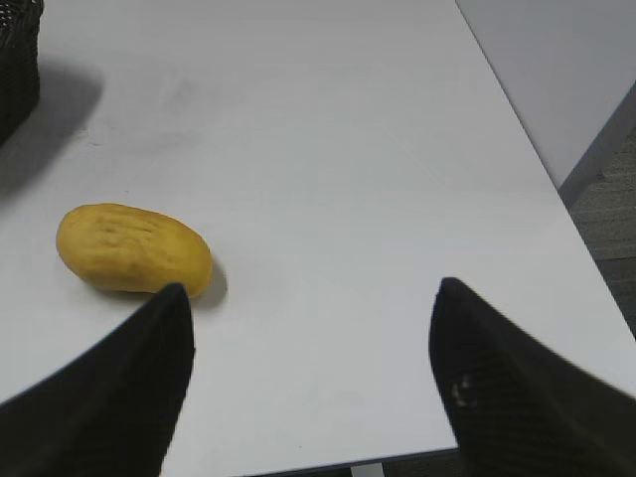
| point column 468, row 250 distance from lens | 398 mm |
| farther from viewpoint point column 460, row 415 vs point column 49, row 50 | point column 49, row 50 |
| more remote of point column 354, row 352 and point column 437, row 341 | point column 354, row 352 |
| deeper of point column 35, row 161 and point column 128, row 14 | point column 128, row 14 |
